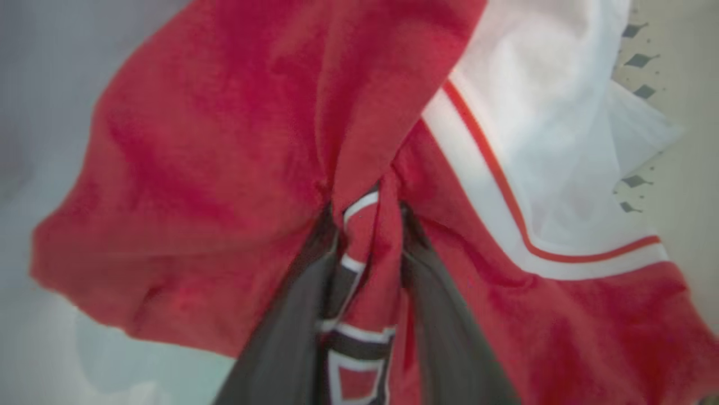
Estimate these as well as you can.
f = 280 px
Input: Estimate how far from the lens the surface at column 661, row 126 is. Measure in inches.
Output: 4.6 inches.
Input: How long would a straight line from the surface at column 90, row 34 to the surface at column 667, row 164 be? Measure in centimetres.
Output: 29.3 centimetres.
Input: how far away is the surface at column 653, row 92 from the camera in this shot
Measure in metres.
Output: 0.114 metres.
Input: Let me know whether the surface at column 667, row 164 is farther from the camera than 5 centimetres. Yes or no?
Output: Yes.
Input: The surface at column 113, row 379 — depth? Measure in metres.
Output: 0.102 metres.
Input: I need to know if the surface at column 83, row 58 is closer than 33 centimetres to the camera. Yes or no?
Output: Yes.
